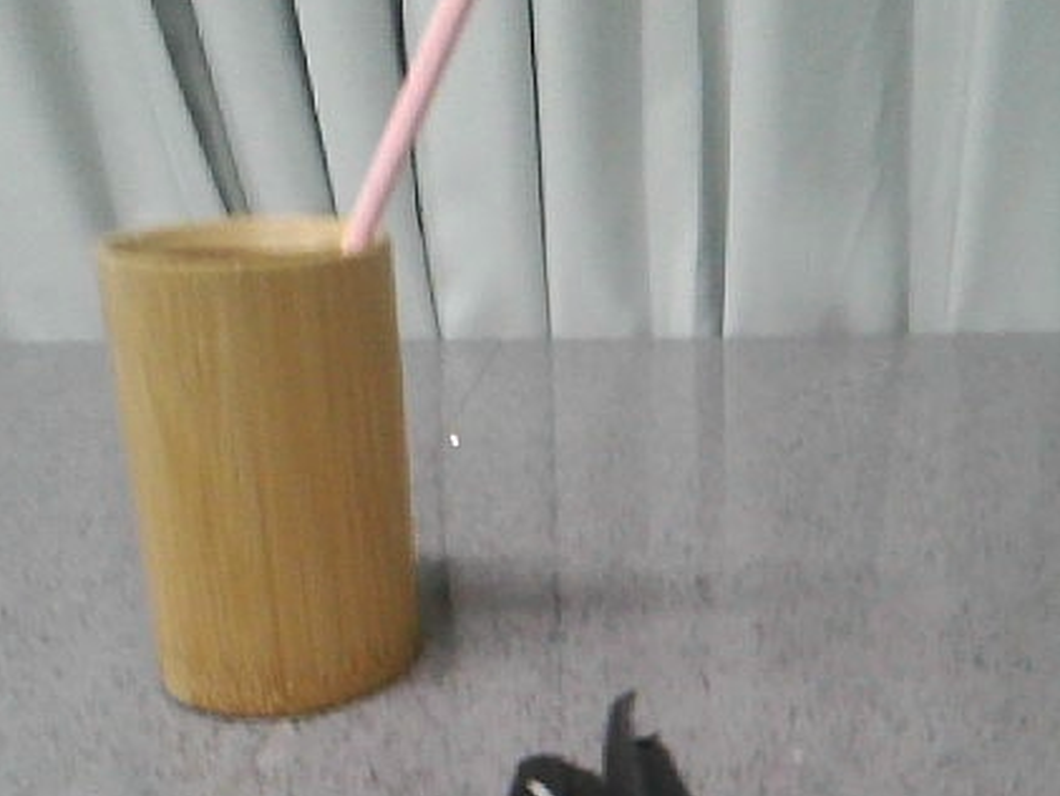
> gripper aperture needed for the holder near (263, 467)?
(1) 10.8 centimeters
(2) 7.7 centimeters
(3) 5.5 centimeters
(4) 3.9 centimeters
2
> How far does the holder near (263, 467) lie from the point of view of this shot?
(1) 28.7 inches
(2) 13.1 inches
2
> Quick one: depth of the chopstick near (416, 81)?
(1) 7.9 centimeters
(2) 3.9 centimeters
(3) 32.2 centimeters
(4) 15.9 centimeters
3
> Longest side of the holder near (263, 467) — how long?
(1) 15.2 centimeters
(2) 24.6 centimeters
1
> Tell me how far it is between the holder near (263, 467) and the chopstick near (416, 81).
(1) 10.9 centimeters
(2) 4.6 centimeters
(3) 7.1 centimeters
1
